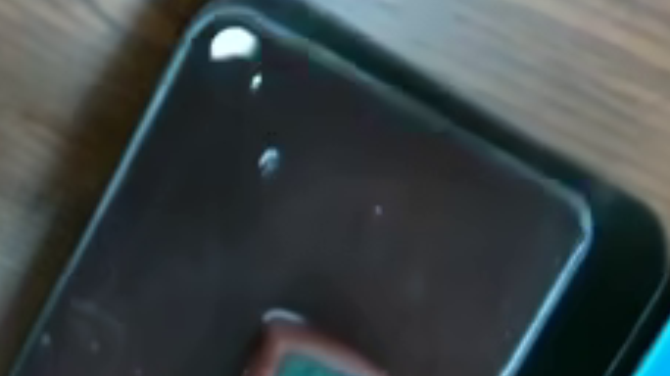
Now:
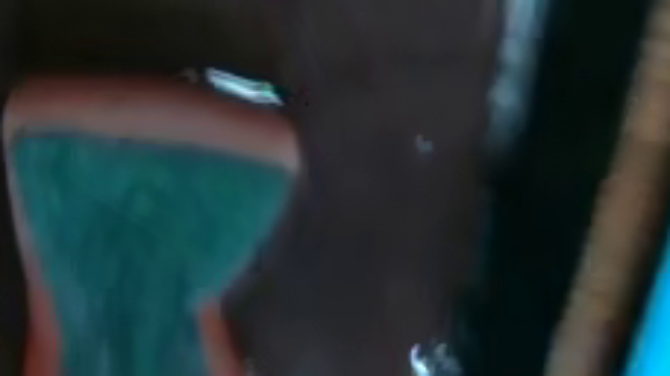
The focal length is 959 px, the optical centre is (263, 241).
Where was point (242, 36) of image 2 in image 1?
[387, 332]
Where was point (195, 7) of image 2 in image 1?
[372, 312]
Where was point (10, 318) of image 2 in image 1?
out of view
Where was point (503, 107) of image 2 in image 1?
out of view
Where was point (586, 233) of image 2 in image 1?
out of view
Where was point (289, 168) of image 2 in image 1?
out of view
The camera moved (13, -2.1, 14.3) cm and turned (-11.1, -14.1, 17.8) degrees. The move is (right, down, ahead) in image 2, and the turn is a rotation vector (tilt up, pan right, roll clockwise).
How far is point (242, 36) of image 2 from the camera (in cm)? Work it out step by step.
Same point in image 1: (387, 332)
Lens distortion: small
Corrected for the turn = (387, 332) rotated by (11.1, 14.1, -17.8) degrees = (632, 64)
Disparity in x = 632 - 242 = 390 px
Pixels from centre = 632 - 263 = 369 px
Depth = (focal length * move right - pixels from centre * move ahead) / disparity = (959 * 13 - 369 * 14.3) / 390 = (12467 - 5276.7) / 390 = 7190.3 / 390 = 18.4 cm
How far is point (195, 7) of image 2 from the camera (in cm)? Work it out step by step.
Same point in image 1: (372, 312)
Lens distortion: small
Corrected for the turn = (372, 312) rotated by (11.1, 14.1, -17.8) degrees = (610, 48)
Disparity in x = 610 - 195 = 415 px
Pixels from centre = 610 - 263 = 347 px
Depth = (focal length * move right - pixels from centre * move ahead) / disparity = (959 * 13 - 347 * 14.3) / 415 = (12467 - 4962.1) / 415 = 7504.9 / 415 = 18.1 cm
